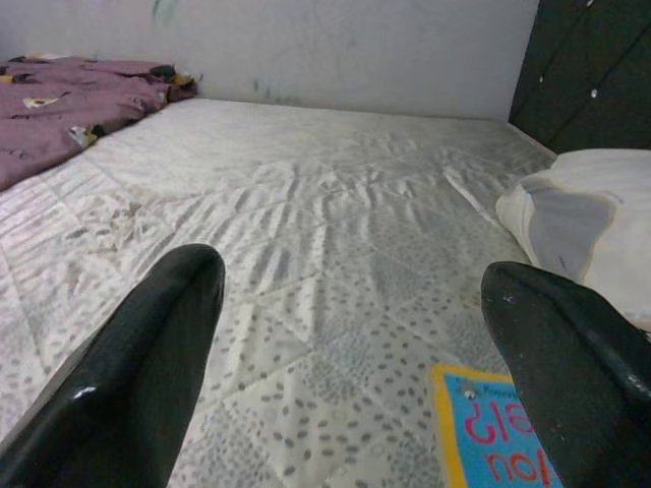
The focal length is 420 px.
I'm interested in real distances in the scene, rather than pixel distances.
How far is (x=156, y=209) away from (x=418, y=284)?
41.7 centimetres

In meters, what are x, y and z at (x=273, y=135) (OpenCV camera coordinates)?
(-0.142, -0.273, 1.046)

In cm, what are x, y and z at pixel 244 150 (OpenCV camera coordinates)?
(-18.9, -20.7, 92.3)

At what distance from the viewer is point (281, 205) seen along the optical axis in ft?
2.257

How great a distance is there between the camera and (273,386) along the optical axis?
36.0 cm

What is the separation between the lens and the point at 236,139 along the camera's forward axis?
0.997 m

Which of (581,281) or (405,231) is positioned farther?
(405,231)

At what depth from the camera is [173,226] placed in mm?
603

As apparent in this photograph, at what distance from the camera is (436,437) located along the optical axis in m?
0.326

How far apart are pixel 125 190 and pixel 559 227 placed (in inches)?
26.14

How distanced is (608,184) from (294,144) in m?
0.676

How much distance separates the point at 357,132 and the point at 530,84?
1.810ft

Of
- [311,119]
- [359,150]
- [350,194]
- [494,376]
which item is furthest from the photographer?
[311,119]

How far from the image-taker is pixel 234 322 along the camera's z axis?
42.9 centimetres

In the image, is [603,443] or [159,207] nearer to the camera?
[603,443]

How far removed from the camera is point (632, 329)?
0.067 m

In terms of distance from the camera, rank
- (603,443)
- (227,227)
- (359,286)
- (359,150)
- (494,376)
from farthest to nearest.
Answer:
(359,150) → (227,227) → (359,286) → (494,376) → (603,443)

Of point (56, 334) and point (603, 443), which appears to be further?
point (56, 334)

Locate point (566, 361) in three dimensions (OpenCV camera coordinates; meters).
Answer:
(0.041, 0.020, 0.071)

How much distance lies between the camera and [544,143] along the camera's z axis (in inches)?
44.06

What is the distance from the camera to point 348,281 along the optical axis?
510 mm

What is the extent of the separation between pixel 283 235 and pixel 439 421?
345mm

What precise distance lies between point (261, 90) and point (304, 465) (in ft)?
4.235
